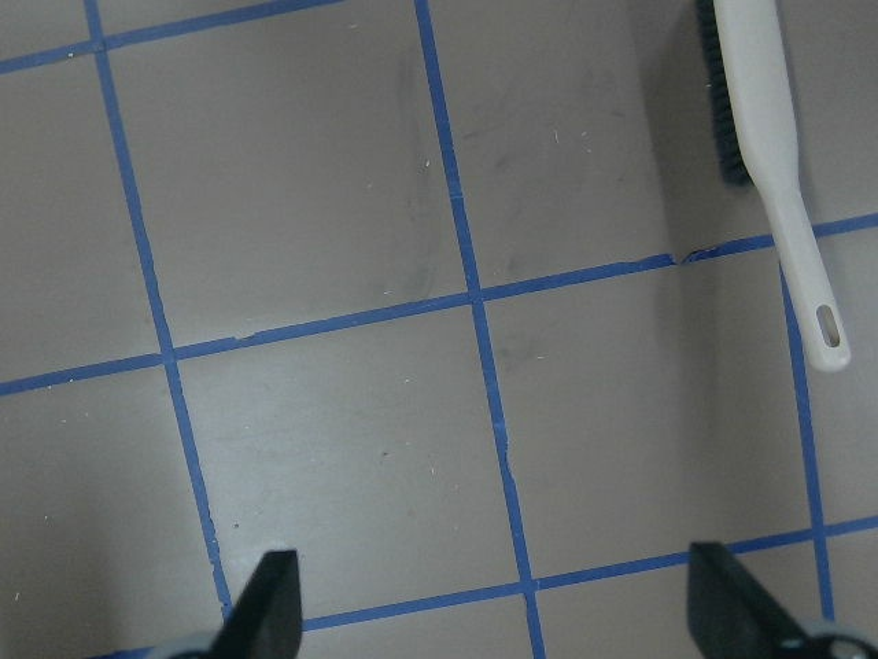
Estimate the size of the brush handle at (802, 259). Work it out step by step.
True size ≈ 12.3 cm
Endpoints: (783, 191), (833, 371)
Size in the image = √((833 - 783)² + (371 - 191)²) = 187 px
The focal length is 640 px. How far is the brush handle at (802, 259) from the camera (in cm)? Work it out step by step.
Depth = focal length · true size / size in the image = 640 · 12.3 / 187 = 42.1 cm
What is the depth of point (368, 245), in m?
0.486
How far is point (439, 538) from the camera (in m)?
0.511
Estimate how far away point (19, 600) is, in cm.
51.8
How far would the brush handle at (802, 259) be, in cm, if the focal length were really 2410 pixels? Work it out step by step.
Depth = focal length · true size / size in the image = 2410 · 12.3 / 187 = 158.5 cm
